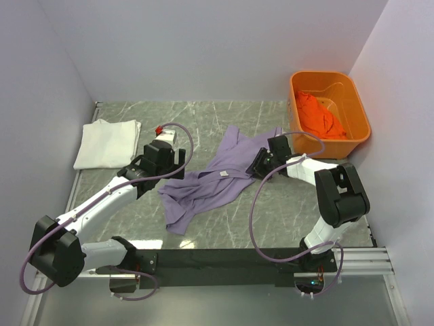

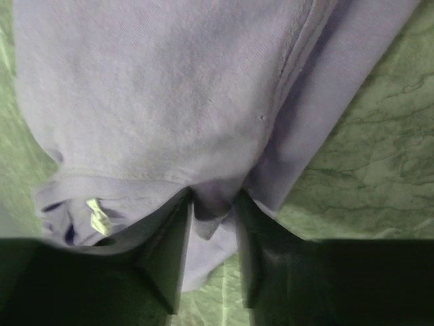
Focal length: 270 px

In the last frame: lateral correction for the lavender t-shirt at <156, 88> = left
